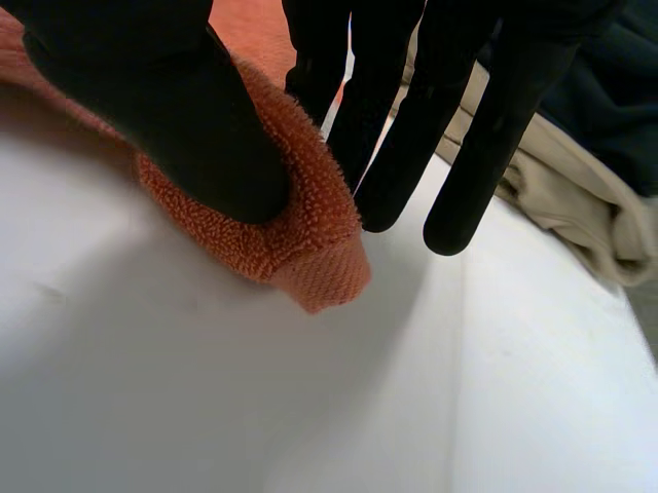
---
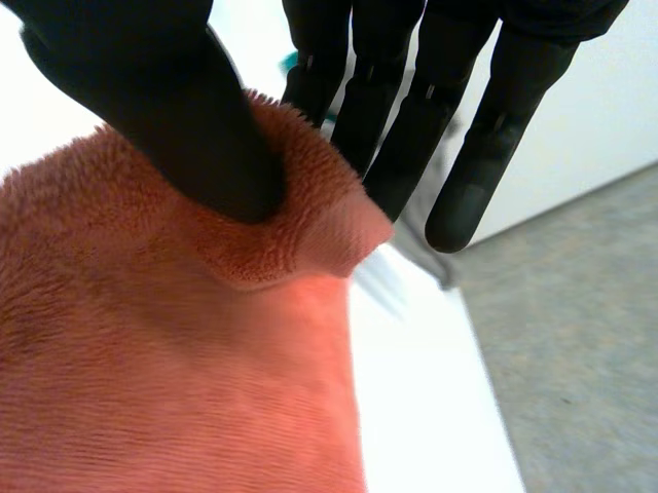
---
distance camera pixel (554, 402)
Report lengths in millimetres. 623
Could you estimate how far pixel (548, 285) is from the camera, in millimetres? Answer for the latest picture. 738
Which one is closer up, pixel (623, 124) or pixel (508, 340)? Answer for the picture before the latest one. pixel (508, 340)
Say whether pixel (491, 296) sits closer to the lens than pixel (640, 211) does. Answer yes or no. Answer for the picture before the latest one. Yes
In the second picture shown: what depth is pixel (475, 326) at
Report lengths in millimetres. 778
